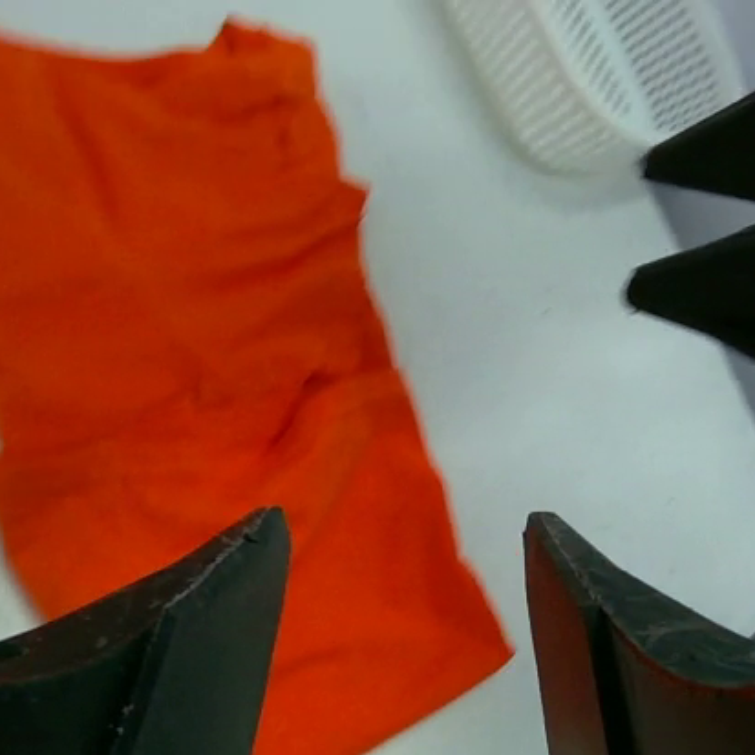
- Which vertical rule-of-thirds line is the basket @ (591, 119) nearer to: left or right?
- right
- Swinging the camera right or left would put the basket @ (591, 119) closer to the centre of view. Which is it?
- right
